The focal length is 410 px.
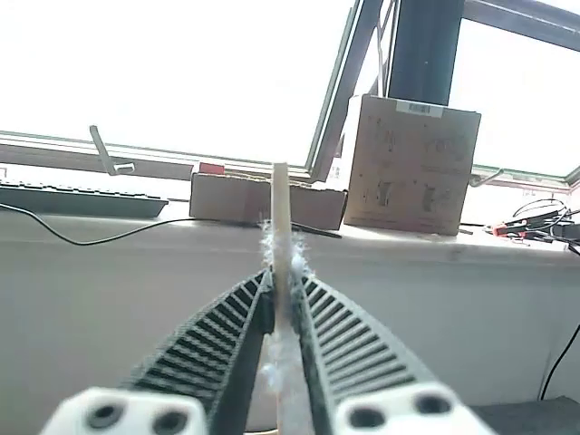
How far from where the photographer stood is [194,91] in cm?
75.3

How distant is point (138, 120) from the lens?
0.76 metres

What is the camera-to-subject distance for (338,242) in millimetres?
492

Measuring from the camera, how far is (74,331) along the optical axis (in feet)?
1.47

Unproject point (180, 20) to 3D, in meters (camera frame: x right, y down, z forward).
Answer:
(-0.183, -0.330, 0.688)

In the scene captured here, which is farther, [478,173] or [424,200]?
[478,173]

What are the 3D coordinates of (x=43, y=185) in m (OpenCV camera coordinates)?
(-0.252, -0.033, 0.420)

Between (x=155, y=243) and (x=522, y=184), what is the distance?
1.07m

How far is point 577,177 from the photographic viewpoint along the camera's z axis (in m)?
1.17

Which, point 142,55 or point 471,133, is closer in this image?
point 471,133

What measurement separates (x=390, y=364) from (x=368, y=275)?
1.494 ft

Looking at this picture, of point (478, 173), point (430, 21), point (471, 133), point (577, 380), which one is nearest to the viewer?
point (471, 133)

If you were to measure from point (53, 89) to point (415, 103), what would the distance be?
1.951 ft

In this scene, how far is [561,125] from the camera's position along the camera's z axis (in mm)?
1057

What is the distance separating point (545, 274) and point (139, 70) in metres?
0.74

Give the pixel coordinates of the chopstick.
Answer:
(280, 203)

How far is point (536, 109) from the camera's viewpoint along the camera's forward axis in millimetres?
1004

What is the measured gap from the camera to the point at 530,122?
103.4 cm
